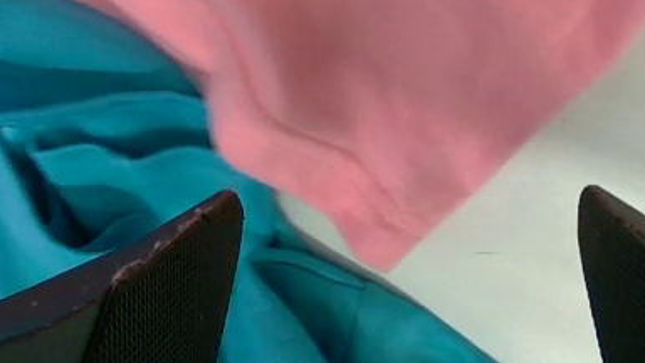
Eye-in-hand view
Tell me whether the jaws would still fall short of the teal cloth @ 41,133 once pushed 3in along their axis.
No
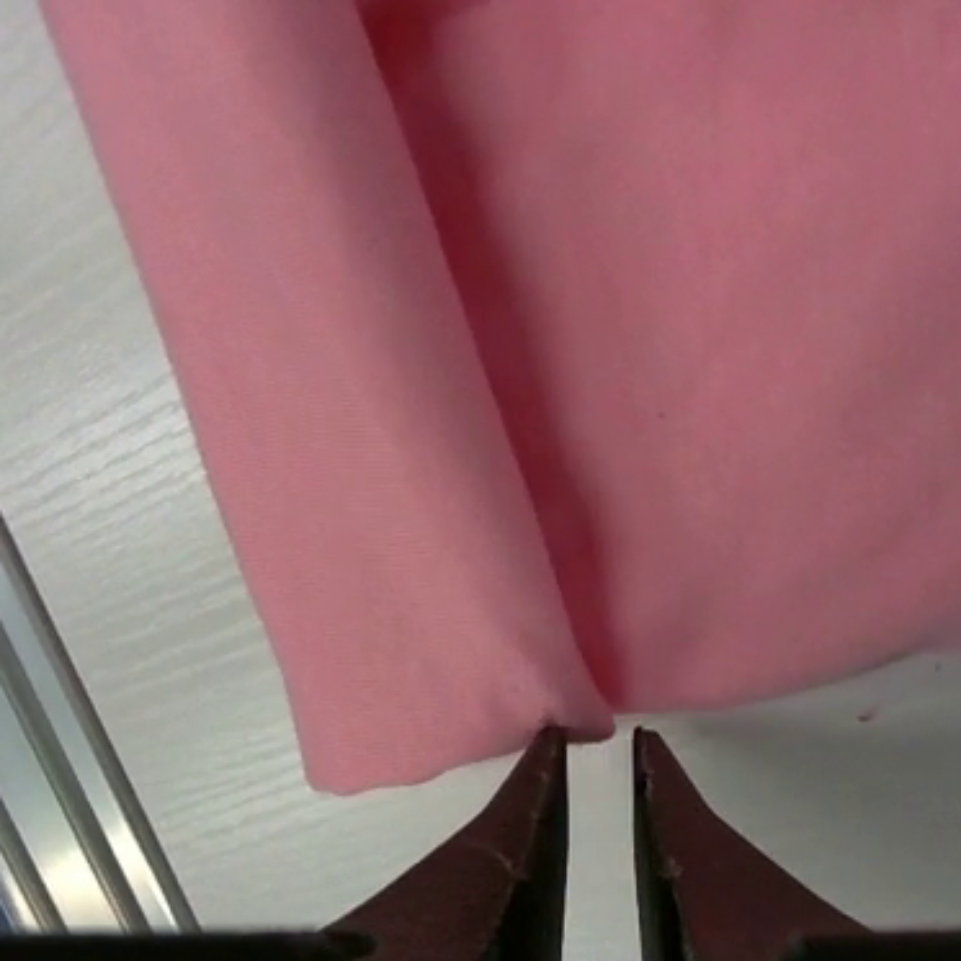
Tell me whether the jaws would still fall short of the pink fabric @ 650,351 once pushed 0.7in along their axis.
Yes
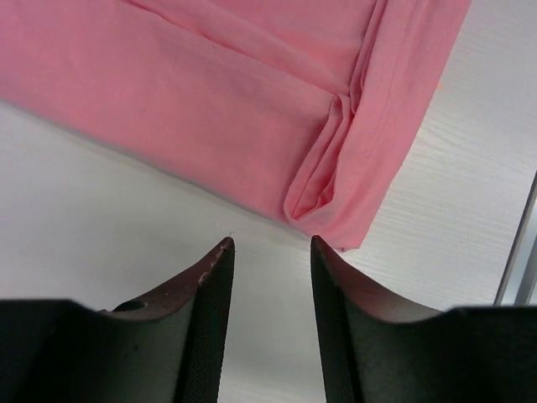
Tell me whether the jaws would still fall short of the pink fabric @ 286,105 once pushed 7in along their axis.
No
